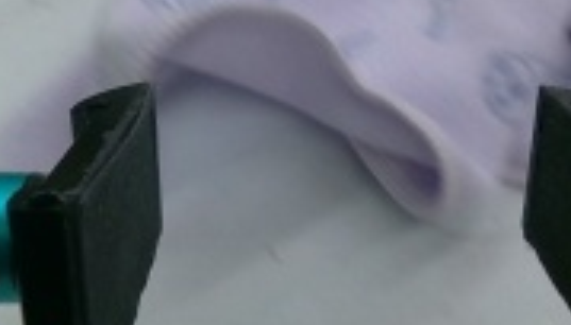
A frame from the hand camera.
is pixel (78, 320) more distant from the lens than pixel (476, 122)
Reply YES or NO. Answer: NO
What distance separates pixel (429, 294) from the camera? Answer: 202 millimetres
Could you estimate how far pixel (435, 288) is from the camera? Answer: 203 millimetres
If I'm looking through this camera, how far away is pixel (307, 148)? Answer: 225 millimetres
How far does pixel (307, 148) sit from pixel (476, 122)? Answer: 54 millimetres
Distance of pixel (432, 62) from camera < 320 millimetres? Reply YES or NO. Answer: YES
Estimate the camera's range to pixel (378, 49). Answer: 224 millimetres
